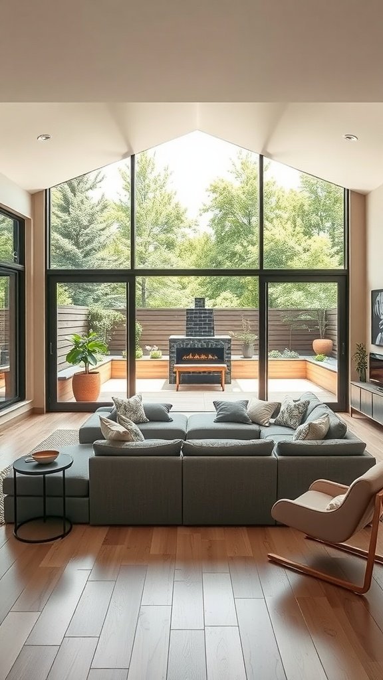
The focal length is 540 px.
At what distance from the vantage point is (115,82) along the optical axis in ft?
13.5

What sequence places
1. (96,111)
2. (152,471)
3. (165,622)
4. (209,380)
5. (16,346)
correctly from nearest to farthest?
1. (165,622)
2. (152,471)
3. (96,111)
4. (16,346)
5. (209,380)

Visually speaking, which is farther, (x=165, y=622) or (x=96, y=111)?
(x=96, y=111)

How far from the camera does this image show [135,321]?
28.9 feet

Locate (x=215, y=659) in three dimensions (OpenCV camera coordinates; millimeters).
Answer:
(113, 1484, 2498)

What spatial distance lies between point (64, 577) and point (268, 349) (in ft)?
19.8

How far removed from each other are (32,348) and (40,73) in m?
5.33

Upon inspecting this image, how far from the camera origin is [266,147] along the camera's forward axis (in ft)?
26.3

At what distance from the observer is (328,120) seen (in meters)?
6.16

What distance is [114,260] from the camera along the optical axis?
8.74 meters

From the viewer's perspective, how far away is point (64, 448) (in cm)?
518

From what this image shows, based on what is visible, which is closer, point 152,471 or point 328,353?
point 152,471

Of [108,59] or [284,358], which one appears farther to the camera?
[284,358]

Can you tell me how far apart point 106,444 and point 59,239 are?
5.40 m

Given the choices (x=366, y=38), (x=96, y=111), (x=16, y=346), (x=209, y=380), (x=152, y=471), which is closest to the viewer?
(x=366, y=38)

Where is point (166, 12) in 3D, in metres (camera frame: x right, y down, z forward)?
(-0.15, -1.96, 3.22)

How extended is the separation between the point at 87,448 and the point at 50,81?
10.4ft

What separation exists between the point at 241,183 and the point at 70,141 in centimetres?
304

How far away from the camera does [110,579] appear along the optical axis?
3281 millimetres

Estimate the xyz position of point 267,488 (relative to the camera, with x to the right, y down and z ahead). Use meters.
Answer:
(0.58, 1.14, 4.12)

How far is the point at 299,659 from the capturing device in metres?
2.50

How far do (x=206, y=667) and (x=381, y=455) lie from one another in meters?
4.11

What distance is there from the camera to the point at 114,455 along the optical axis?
4.13 m
